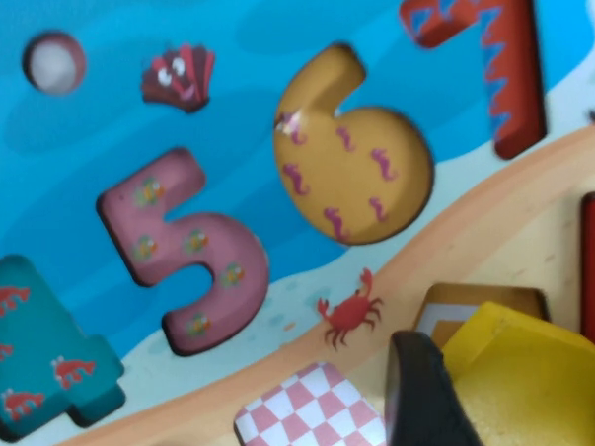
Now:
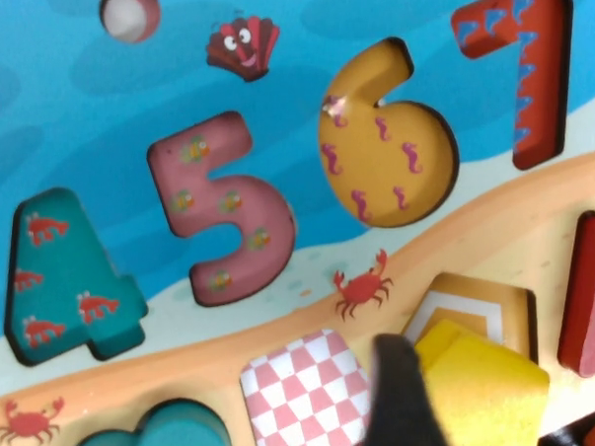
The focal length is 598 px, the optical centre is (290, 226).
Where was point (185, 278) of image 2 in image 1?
[159, 329]
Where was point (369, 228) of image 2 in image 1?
[348, 247]
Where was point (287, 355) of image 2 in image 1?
[283, 393]
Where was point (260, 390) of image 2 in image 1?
[259, 434]
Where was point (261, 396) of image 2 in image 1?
[262, 440]
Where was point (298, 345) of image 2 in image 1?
[293, 382]
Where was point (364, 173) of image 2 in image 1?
[334, 188]
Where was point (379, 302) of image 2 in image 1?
[371, 325]
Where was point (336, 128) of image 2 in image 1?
[296, 146]
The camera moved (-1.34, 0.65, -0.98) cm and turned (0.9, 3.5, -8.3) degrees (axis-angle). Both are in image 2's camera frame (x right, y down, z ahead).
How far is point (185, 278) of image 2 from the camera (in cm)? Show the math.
In image 1: (159, 329)
Lens distortion: small
Without the rotation = (159, 329) rotated by (-0.9, -3.5, 8.3) degrees = (105, 317)
Shift in x = 105 - 185 = -80 px
Pixels from centre = 105 - 290 = -185 px
Depth = (focal length × move right - pixels from centre × move ahead) / shift = (598 × (-1.34) - (-185) × (-0.98)) / (-80) = (-801.32 - 181.3) / (-80) = -982.62 / (-80) = 12.3 cm
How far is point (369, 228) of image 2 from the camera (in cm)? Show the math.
In image 1: (348, 247)
Lens distortion: small
Without the rotation = (348, 247) rotated by (-0.9, -3.5, 8.3) degrees = (307, 262)
Shift in x = 307 - 369 = -62 px
Pixels from centre = 307 - 290 = 17 px
Depth = (focal length × move right - pixels from centre × move ahead) / shift = (598 × (-1.34) - 17 × (-0.98)) / (-62) = (-801.32 - (-16.66)) / (-62) = -784.66 / (-62) = 12.7 cm
